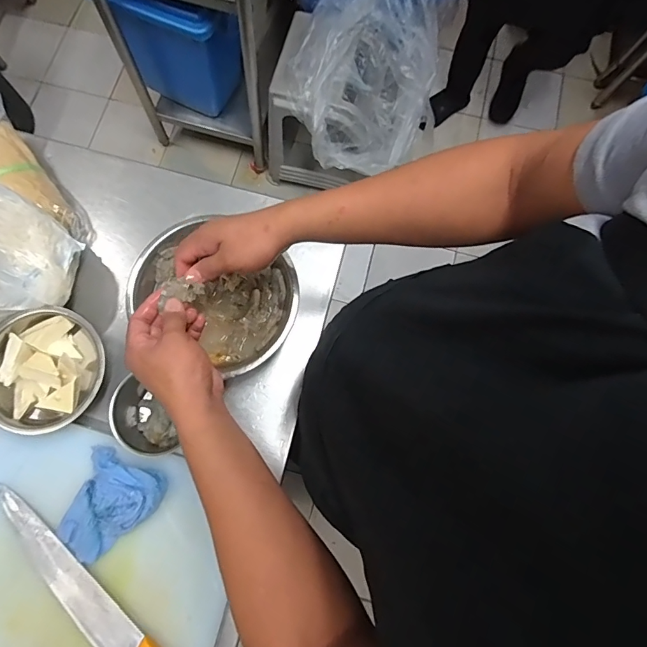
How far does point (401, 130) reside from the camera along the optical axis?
1.342 m

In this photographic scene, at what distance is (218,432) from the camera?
419 millimetres

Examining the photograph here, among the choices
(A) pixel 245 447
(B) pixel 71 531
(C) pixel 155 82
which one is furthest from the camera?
(C) pixel 155 82

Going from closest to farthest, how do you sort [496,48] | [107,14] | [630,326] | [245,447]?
[630,326], [245,447], [107,14], [496,48]

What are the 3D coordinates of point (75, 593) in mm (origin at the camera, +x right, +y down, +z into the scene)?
(-325, 352, 563)

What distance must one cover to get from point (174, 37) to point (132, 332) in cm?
110.4

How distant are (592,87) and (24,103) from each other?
2.262 m

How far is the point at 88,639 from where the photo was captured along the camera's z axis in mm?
557

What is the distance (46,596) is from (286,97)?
4.146ft

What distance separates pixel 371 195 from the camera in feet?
1.443

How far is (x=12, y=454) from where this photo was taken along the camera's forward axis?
1.954 ft

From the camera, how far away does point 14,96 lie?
5.034 feet

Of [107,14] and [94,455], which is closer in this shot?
[94,455]

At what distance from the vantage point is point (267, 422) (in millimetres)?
651

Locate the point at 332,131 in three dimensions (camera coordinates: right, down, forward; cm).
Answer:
(2.6, -59.6, 130.3)

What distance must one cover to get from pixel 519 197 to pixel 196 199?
0.521 meters

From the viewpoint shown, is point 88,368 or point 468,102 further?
point 468,102

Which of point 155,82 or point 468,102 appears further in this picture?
point 468,102

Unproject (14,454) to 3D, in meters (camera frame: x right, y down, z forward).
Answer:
(-0.440, 0.186, 0.595)

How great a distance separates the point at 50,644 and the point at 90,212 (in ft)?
2.060

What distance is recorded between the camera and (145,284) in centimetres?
62.0

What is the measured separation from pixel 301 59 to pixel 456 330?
1232 mm

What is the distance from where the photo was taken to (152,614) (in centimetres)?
56.1
